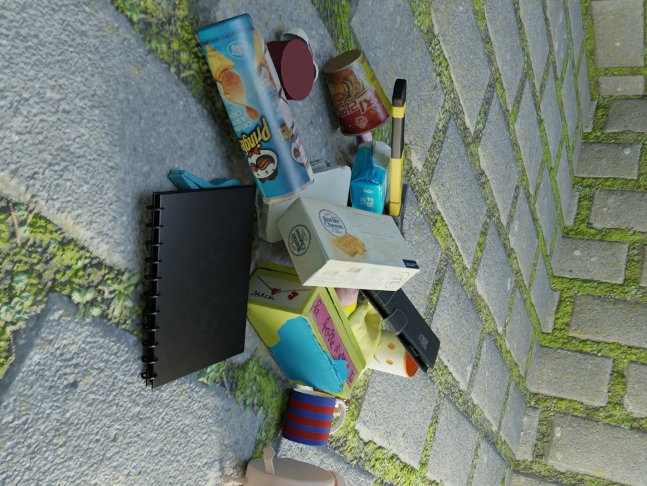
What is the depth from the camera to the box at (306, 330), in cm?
92.1
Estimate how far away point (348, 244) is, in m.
0.837
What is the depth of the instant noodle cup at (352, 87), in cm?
101.0
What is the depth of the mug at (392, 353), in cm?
121.3
